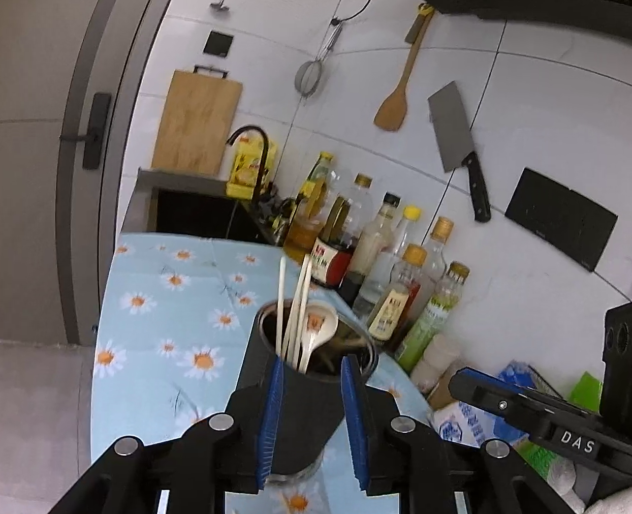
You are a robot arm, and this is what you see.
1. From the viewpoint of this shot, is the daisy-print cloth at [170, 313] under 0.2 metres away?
no
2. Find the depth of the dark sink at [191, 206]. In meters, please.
1.054
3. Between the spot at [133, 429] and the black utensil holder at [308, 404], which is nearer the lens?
black utensil holder at [308, 404]
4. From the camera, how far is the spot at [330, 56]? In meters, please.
0.963
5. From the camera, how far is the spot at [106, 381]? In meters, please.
0.289
